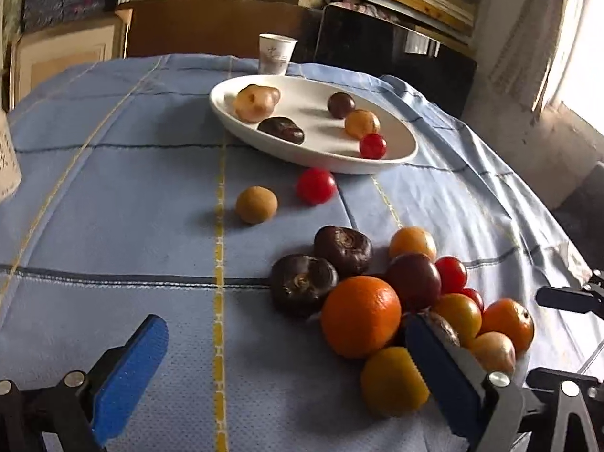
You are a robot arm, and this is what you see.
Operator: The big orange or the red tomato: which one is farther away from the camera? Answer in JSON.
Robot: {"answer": "red tomato"}
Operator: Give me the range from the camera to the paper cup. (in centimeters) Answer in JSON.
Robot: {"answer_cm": 47.4}
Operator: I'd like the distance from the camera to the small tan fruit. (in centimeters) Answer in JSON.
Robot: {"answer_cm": 20.6}
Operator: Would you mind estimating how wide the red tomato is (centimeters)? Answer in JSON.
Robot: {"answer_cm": 3.3}
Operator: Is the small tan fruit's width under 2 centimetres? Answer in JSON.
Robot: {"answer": false}
